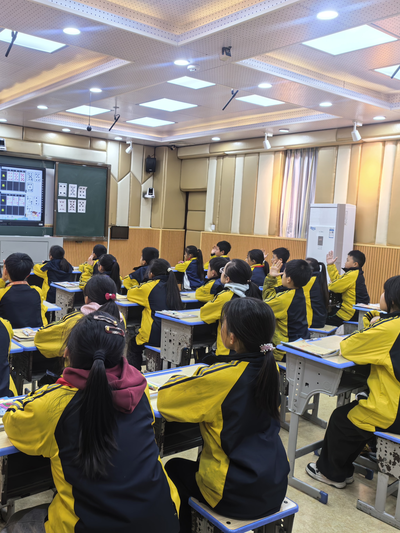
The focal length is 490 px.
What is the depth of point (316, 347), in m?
2.677
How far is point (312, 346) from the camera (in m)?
2.677
